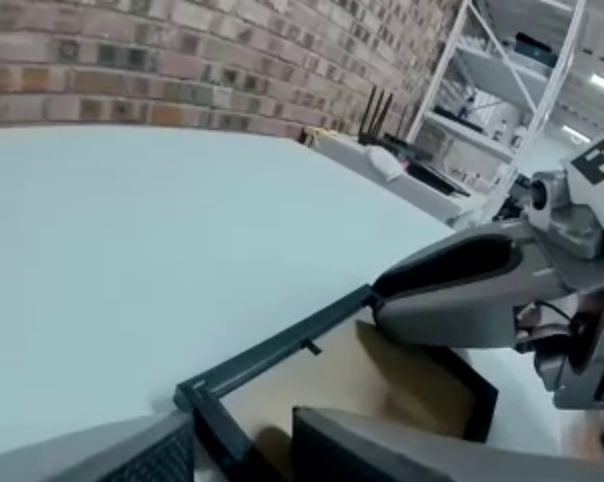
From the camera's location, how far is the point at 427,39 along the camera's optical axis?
1.401 m

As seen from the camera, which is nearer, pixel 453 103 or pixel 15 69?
pixel 15 69

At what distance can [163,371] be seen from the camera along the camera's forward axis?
11.1 centimetres

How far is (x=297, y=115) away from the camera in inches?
40.62

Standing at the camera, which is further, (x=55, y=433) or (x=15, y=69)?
(x=15, y=69)

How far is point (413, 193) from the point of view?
884 millimetres

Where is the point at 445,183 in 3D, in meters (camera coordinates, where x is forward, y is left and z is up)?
(0.892, -0.431, 0.176)

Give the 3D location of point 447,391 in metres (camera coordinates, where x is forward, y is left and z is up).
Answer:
(0.149, -0.081, -0.079)

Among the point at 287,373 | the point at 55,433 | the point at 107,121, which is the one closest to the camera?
the point at 55,433

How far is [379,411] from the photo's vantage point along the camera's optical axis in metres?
0.126

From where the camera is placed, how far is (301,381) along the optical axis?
0.121 m

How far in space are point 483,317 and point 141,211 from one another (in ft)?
0.764

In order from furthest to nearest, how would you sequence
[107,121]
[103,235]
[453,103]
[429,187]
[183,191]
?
[453,103], [429,187], [107,121], [183,191], [103,235]

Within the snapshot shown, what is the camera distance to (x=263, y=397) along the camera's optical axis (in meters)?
0.110

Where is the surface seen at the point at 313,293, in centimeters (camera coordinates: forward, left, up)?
(20.6, -0.8, -3.5)

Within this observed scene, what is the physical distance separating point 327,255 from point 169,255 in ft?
0.441

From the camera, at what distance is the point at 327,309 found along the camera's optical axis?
5.97 inches

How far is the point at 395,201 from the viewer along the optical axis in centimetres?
54.4

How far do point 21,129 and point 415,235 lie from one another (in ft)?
1.739

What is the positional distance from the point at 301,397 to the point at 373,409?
0.036m

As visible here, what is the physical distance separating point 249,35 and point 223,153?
52.1cm

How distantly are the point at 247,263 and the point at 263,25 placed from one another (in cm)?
80.7

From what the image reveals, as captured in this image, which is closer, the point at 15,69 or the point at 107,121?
the point at 15,69
